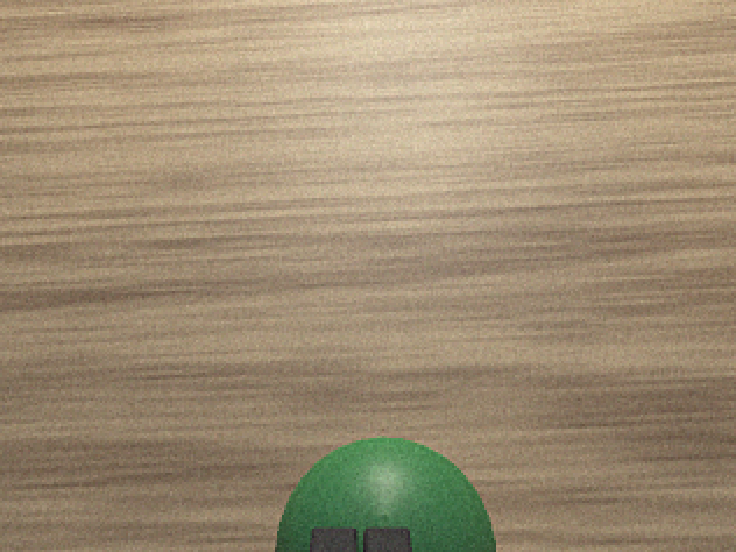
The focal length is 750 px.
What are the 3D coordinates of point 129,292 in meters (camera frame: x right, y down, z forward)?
(-0.067, 0.004, 0.209)

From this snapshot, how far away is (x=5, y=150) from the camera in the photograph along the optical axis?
24.0 cm

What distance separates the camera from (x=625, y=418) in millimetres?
186

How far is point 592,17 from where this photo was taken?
26.5 centimetres

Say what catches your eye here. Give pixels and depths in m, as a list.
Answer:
- ball (397, 499): 0.135 m

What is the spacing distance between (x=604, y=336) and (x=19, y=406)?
0.15m

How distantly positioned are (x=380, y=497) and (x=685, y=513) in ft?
0.26

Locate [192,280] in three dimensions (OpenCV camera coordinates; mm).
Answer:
(-50, 1, 210)

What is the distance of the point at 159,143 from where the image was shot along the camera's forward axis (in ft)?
0.78

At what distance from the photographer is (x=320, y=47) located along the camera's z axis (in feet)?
0.86

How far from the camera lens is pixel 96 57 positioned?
26.3cm

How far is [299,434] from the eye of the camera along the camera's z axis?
186mm

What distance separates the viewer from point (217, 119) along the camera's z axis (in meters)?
0.24
